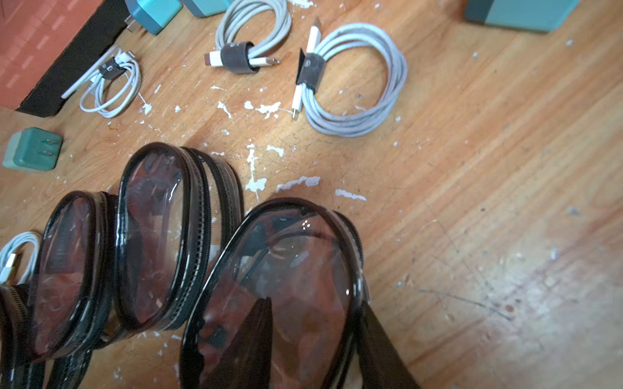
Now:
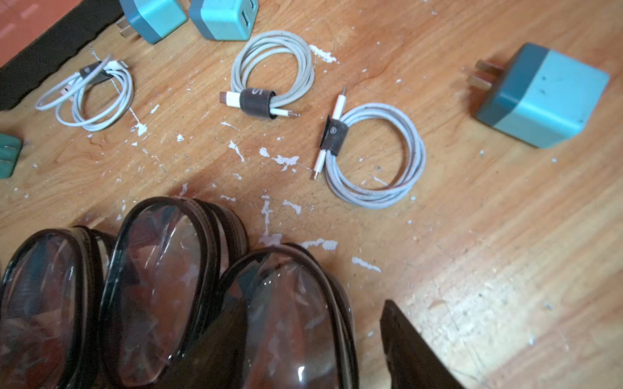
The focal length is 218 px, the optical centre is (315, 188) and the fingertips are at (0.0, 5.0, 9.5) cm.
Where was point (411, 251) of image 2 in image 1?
[399, 173]
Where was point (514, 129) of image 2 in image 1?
[511, 15]
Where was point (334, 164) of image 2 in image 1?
[311, 98]
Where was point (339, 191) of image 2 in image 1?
[318, 124]
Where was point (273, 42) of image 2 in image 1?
[253, 3]
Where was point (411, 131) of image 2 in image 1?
[387, 45]
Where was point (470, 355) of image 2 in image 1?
[474, 278]
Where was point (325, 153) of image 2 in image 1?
[301, 87]
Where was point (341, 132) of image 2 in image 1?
[316, 64]
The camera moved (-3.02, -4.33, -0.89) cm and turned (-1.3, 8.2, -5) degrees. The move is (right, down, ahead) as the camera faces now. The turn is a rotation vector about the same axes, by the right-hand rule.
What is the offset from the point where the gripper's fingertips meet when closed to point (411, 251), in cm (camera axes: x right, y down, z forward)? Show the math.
Match in image 1: (399, 173)
Lens distortion: small
Without the rotation = (399, 173) rotated by (1.3, -8.2, 5) degrees = (366, 175)
Parallax in y = 175 - 251 = -76 px
Pixels from centre = 175 - 188 = -13 px
Depth = (focal length · move down - pixels from centre · move ahead) / parallax = (218 · (-4.33) - (-13) · (-0.89)) / (-76) = (-943.94 - 11.57) / (-76) = -955.51 / (-76) = 12.6 cm
Right of the camera ≈ 5.6 cm
Down from the camera ≈ 3.4 cm
From the fingertips = (right, down, depth) - fingertips = (5.6, 3.4, 12.6) - (0.0, 5.0, 9.5) = (5.6, -1.6, 3.1) cm
Would closing now pinch that exact spot? no
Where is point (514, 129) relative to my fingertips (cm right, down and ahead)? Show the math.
Match in image 1: (511, 15)
Lens distortion: small
Without the rotation = (511, 15) rotated by (1.3, -8.2, 5) degrees = (476, 42)
Parallax in y = 42 - 129 = -87 px
Pixels from centre = 42 - 188 = -146 px
Depth = (focal length · move down - pixels from centre · move ahead) / parallax = (218 · (-4.33) - (-146) · (-0.89)) / (-87) = (-943.94 - 129.94) / (-87) = -1073.88 / (-87) = 12.3 cm
Right of the camera ≈ 11.3 cm
Down from the camera ≈ -3.1 cm
From the fingertips = (right, down, depth) - fingertips = (11.3, -3.1, 12.3) - (0.0, 5.0, 9.5) = (11.3, -8.1, 2.8) cm
Would closing now pinch that exact spot? no
